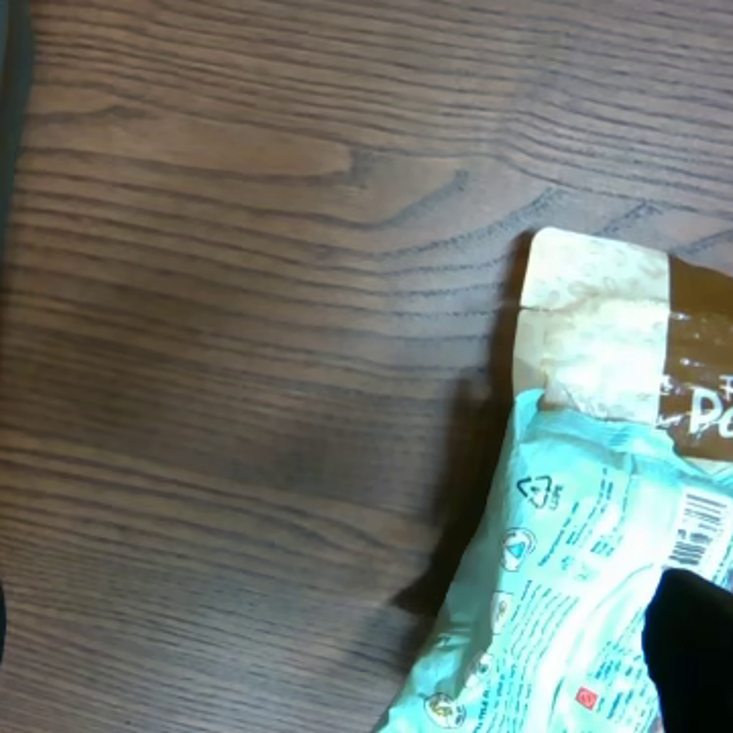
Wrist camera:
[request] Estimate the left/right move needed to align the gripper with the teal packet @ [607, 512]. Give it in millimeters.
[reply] Estimate: 82 millimeters to the right.
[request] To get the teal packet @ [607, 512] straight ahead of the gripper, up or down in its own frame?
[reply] Go down.
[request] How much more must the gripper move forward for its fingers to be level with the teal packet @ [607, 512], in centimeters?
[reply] 7.4 centimeters in the pointing direction.
